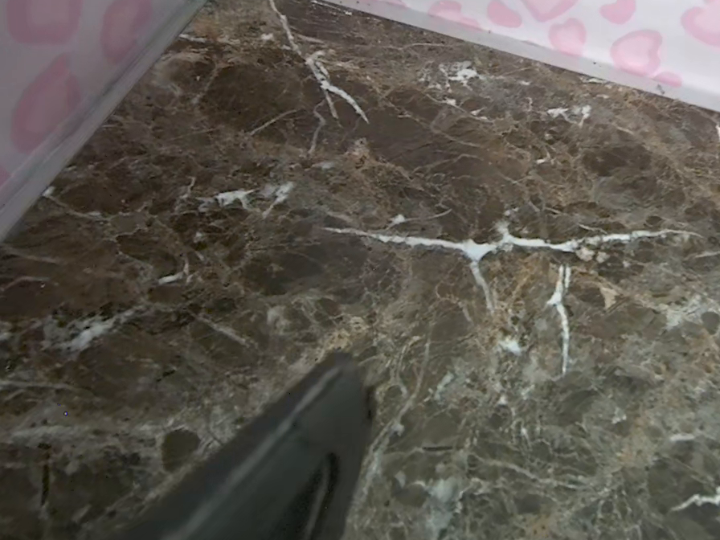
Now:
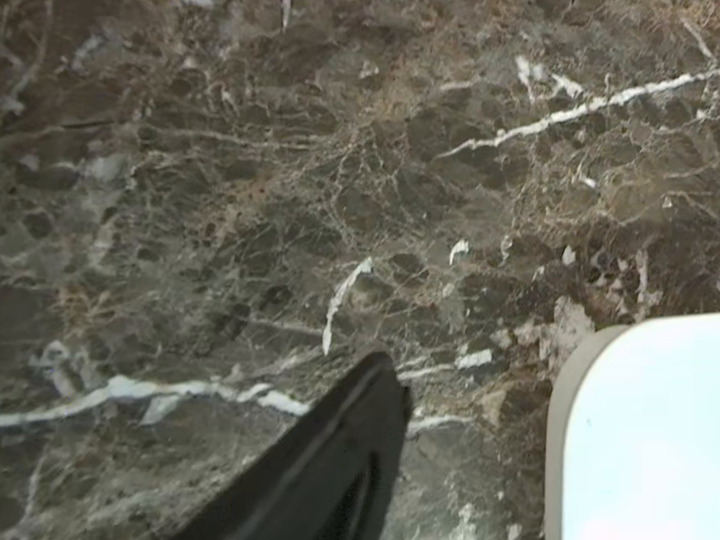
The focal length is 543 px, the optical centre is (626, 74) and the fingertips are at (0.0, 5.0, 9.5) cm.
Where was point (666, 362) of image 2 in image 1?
out of view
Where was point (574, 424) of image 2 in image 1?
out of view
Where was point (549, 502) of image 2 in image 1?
out of view
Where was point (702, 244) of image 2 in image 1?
out of view
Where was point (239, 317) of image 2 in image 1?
out of view
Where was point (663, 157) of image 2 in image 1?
out of view
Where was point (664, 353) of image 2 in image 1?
out of view
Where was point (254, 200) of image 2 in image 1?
[537, 536]
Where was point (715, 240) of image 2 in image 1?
out of view
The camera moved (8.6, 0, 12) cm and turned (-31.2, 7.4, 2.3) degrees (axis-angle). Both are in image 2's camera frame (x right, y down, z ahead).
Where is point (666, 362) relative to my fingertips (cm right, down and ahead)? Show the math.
Match in image 1: out of view, so can't triangulate
Depth by eye ≈ 31.3 cm
Right of the camera ≈ 2.4 cm
Down from the camera ≈ 15.6 cm
From the fingertips = (right, down, depth) - fingertips = (2.4, 15.6, 31.3) - (0.0, 5.0, 9.5) = (2.4, 10.6, 21.8) cm
Between the fingers? no
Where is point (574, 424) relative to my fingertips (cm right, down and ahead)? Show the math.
Match in image 1: out of view, so can't triangulate
Depth by eye ≈ 22.5 cm
Right of the camera ≈ -2.1 cm
Down from the camera ≈ 13.6 cm
From the fingertips = (right, down, depth) - fingertips = (-2.1, 13.6, 22.5) - (0.0, 5.0, 9.5) = (-2.1, 8.6, 13.0) cm
Between the fingers? no
